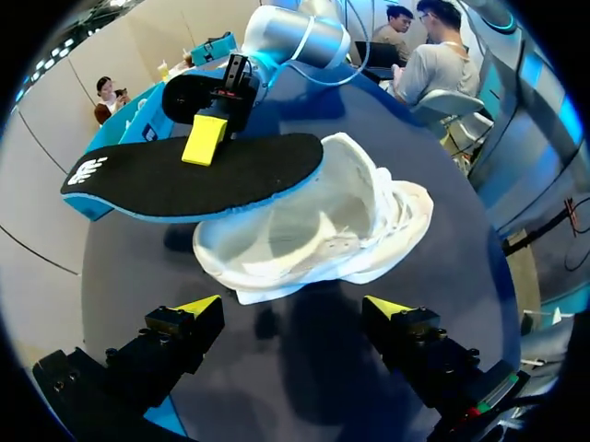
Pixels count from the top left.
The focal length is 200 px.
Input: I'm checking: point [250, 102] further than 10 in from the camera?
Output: No
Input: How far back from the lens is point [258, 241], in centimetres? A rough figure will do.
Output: 18 cm
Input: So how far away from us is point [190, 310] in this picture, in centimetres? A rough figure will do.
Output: 7 cm
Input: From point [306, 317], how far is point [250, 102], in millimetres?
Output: 255 mm
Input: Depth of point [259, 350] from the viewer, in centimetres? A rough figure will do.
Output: 21 cm
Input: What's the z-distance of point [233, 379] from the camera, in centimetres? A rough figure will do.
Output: 19 cm
